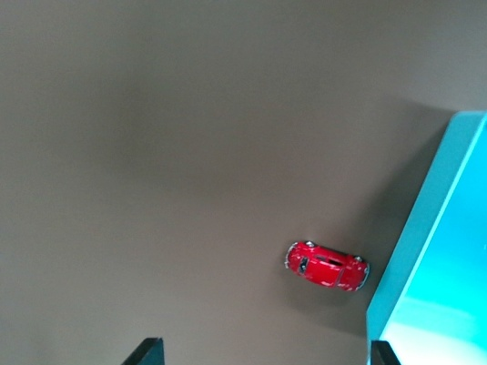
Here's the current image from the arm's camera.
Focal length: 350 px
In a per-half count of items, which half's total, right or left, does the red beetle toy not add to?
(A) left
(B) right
(A)

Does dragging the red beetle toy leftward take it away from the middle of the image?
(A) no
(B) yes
(A)

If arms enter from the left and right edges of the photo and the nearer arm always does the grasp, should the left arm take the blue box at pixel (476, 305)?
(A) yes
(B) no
(B)

